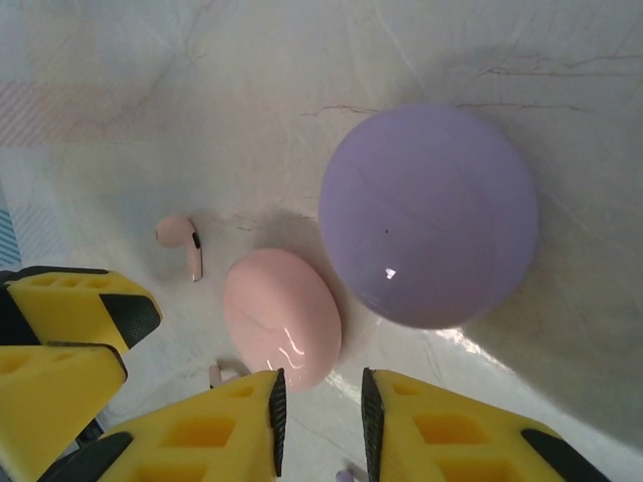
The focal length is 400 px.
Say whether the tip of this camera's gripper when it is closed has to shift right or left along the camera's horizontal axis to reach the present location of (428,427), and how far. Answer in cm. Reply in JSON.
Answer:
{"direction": "right", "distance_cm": 1.8}

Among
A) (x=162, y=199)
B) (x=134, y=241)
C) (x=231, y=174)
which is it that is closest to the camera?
(x=231, y=174)

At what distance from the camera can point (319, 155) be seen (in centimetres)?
11.8

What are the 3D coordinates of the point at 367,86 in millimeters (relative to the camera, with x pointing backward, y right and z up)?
(-101, 13, 40)

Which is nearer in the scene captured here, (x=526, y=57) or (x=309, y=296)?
(x=526, y=57)

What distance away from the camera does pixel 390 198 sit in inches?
3.13

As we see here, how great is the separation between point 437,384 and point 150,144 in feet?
0.545

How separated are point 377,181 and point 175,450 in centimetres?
5.9

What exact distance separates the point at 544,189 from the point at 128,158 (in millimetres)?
203

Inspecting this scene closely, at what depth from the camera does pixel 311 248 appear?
13.1 centimetres

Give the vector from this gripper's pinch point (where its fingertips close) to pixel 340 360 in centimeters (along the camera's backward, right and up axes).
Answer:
(-4.3, 0.7, -0.6)

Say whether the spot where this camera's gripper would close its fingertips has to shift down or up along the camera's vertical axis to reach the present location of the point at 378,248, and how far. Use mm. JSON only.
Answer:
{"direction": "up", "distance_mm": 34}

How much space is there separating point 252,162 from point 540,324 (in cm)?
10.2

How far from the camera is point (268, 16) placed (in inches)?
4.66

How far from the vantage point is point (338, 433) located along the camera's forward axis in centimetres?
14.6

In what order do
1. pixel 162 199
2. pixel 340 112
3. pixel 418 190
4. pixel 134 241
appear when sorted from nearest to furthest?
1. pixel 418 190
2. pixel 340 112
3. pixel 162 199
4. pixel 134 241

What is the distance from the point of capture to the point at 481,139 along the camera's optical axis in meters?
0.070

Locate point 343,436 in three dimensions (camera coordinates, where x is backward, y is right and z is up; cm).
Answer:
(-14.5, 1.0, -7.1)

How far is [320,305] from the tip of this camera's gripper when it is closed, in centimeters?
3.2

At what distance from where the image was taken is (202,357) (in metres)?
0.211

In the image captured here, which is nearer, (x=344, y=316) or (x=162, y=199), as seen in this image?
(x=344, y=316)

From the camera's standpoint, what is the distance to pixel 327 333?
120 mm

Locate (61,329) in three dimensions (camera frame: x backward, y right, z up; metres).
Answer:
(-0.166, -0.108, -0.037)

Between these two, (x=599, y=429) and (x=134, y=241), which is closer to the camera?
(x=599, y=429)

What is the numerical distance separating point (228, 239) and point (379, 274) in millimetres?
93

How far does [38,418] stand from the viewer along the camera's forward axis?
120mm
